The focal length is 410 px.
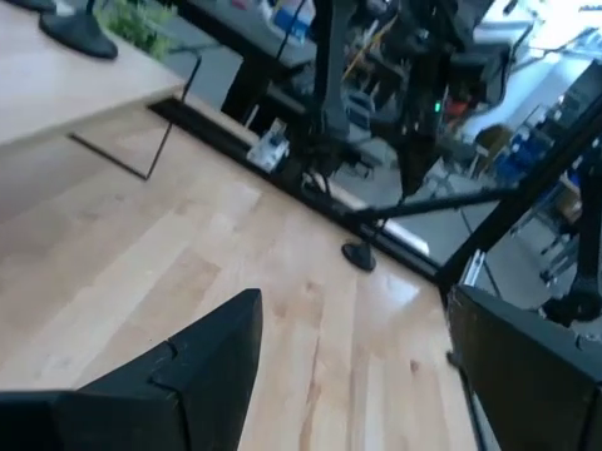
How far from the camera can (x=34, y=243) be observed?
379 millimetres

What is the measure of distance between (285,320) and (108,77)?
31.1cm

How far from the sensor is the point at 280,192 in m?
0.733

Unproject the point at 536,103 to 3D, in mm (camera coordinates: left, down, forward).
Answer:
(-2575, -1339, 4331)

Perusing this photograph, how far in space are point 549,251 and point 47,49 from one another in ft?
18.387

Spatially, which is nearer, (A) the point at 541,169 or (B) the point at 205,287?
(B) the point at 205,287

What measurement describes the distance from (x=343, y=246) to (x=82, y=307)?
1.400 ft

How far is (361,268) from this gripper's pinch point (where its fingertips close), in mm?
573

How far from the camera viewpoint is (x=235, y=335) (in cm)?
8.2

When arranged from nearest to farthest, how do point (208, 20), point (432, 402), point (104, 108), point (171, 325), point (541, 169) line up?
point (104, 108)
point (171, 325)
point (432, 402)
point (541, 169)
point (208, 20)

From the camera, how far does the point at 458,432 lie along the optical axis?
18.91 inches

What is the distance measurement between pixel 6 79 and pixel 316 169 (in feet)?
1.737

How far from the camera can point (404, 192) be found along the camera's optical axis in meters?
0.645

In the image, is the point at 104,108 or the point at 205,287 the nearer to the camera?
the point at 104,108

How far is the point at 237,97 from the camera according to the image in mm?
1047

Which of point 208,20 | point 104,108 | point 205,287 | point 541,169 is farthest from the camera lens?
point 208,20

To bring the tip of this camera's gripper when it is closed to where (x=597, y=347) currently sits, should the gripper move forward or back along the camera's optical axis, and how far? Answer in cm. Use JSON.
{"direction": "back", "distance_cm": 4.3}

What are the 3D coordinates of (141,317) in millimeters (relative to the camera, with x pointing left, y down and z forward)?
(147, 85, 376)

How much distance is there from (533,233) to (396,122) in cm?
559.7

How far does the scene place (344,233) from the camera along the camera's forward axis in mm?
743

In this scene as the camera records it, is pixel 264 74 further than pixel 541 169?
Yes

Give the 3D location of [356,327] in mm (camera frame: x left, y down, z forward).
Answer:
(-75, 137, 539)

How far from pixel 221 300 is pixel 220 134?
39.7cm

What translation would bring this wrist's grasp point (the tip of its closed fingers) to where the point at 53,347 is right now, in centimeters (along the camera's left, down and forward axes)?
(20.3, 7.3, 20.5)

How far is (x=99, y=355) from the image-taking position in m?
0.328

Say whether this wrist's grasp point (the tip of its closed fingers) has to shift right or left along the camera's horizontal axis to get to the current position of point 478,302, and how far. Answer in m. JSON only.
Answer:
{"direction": "right", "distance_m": 0.026}

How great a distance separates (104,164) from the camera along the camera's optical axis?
20.69 inches
